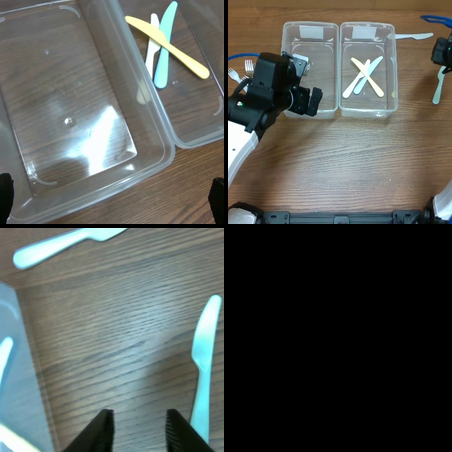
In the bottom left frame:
Input: Distance from the end of the fingers to the loose teal knife seen at [204, 355], please. Give it in millimetres. No need to be exact.
Output: 150
